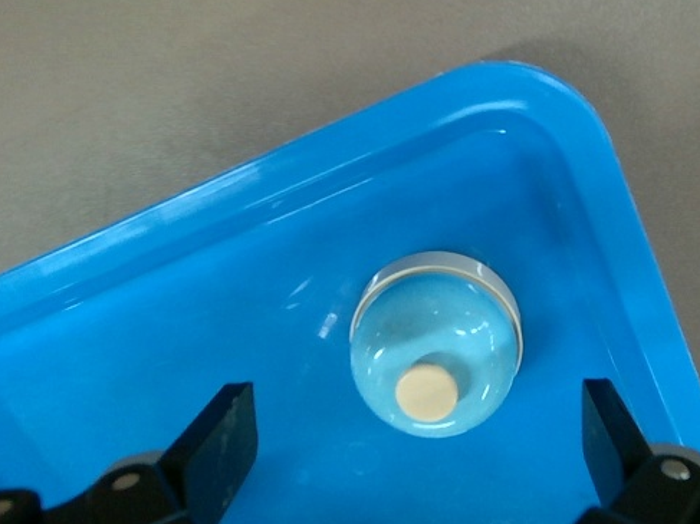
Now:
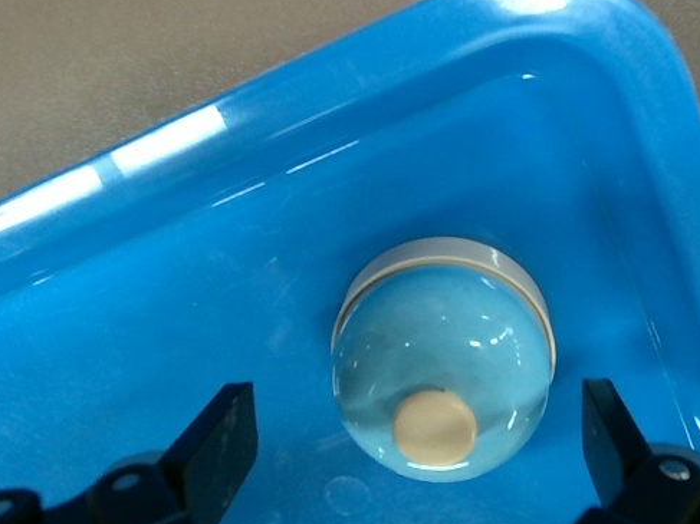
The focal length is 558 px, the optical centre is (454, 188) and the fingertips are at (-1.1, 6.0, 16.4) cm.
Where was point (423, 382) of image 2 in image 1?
[419, 359]
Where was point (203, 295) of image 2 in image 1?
[245, 298]
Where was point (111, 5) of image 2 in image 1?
[187, 76]
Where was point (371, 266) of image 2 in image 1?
[380, 274]
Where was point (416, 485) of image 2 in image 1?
[416, 442]
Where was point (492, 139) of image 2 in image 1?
[472, 177]
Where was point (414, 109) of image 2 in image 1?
[412, 156]
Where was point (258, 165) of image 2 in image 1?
[289, 202]
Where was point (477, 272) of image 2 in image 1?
[461, 278]
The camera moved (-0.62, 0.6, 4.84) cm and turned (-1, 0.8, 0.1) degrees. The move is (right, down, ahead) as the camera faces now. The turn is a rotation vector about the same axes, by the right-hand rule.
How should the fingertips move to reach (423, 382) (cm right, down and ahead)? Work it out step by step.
Same point in image 1: (419, 359)
Lens distortion: small
Corrected for the turn = (419, 359) rotated by (1, -0.8, -0.1) degrees = (412, 349)
Disparity in y = 349 - 382 = -33 px
Pixels from centre = 349 - 188 = 161 px
Depth = (focal length * move down - pixels from centre * move ahead) / disparity = (558 * 0.6 - 161 * 4.84) / (-33) = (334.8 - 779.24) / (-33) = -444.44 / (-33) = 13.5 cm
Right of the camera = (x - centre x) * depth / focal length = (423 - 454) * 13.5 / 558 = -0.8 cm
Down from the camera = (y - centre y) * depth / focal length = (382 - 188) * 13.5 / 558 = 4.7 cm
From the fingertips = (right, down, depth) - fingertips = (-0.8, 4.7, 13.5) - (-1.1, 6.0, 16.4) = (0.3, -1.3, -2.9) cm
Between the fingers? maybe
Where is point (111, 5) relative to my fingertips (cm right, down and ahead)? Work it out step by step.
Same point in image 1: (187, 76)
Lens distortion: small
Corrected for the turn = (187, 76) rotated by (1, -0.8, -0.1) degrees = (176, 66)
Disparity in x = 176 - 111 = 65 px
Pixels from centre = 176 - 454 = -278 px
Depth = (focal length * move right - pixels from centre * move ahead) / disparity = (558 * (-0.62) - (-278) * 4.84) / 65 = (-345.96 - (-1345.52)) / 65 = 999.56 / 65 = 15.4 cm
Right of the camera = (x - centre x) * depth / focal length = (111 - 454) * 15.4 / 558 = -9.5 cm
Down from the camera = (y - centre y) * depth / focal length = (5 - 188) * 15.4 / 558 = -5.1 cm
From the fingertips = (right, down, depth) - fingertips = (-9.5, -5.1, 15.4) - (-1.1, 6.0, 16.4) = (-8.4, -11.1, -1.0) cm
Between the fingers? no
